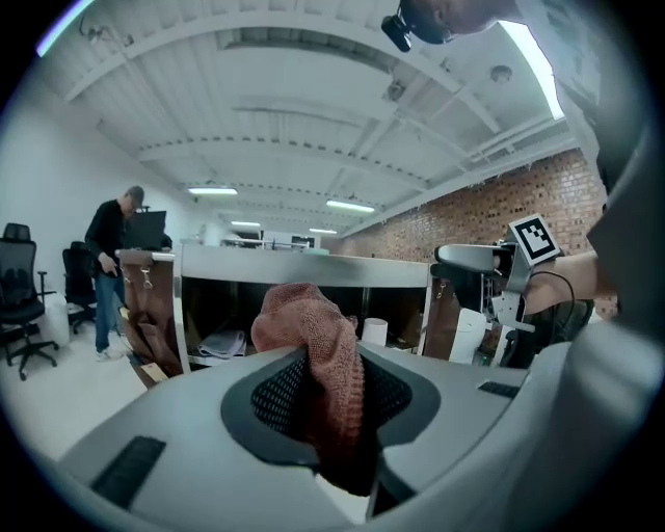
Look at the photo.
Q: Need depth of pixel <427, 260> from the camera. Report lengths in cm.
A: about 294.0 centimetres
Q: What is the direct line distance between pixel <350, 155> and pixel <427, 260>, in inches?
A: about 99.0 inches
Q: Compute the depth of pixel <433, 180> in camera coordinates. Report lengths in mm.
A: about 2756 millimetres
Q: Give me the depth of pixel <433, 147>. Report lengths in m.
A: about 1.528 metres
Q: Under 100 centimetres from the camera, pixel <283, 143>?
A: nope
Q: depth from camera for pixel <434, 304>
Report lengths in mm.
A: about 514 millimetres
